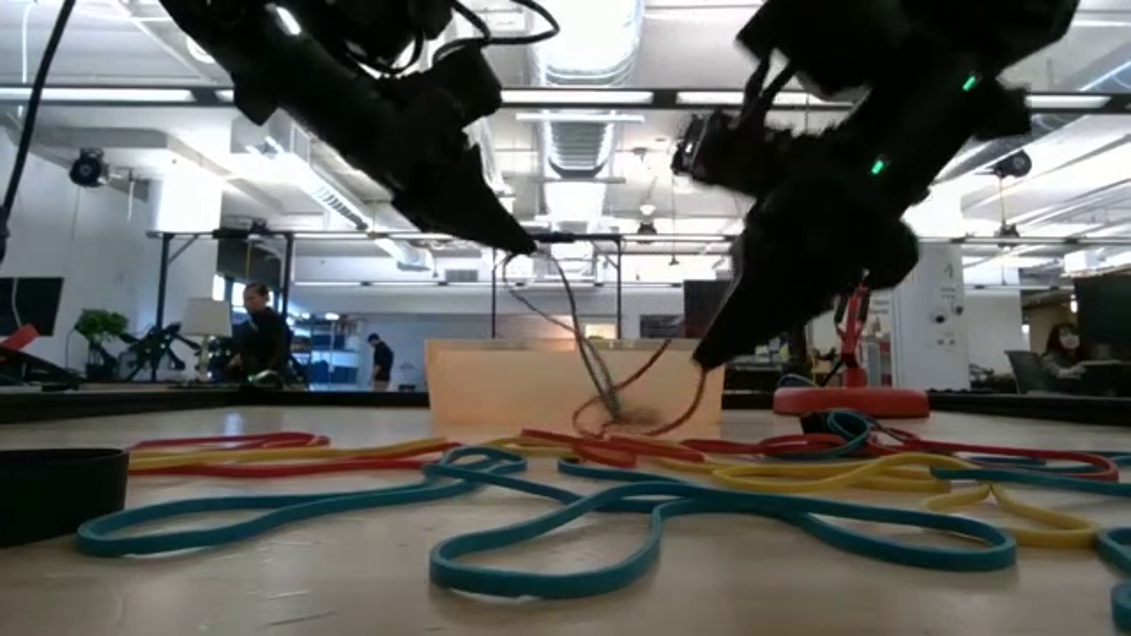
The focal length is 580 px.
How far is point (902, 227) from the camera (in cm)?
22.5
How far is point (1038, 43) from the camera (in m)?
0.299
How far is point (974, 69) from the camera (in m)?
0.283
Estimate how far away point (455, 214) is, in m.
0.383
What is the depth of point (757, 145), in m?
0.284
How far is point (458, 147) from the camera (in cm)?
37.0
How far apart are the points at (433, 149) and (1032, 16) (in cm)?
32.4
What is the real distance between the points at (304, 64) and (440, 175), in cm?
11.1
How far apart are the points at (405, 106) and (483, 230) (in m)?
0.103
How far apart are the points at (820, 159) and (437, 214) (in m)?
0.235
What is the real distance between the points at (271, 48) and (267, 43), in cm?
3.2
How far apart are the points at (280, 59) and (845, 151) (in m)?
0.341
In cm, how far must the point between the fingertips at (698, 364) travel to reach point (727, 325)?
2.9
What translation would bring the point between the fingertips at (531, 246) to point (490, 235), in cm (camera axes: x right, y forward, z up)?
-2.7, -1.5, 0.5
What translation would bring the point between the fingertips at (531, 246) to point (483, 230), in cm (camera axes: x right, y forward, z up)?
-3.1, -1.7, 0.9
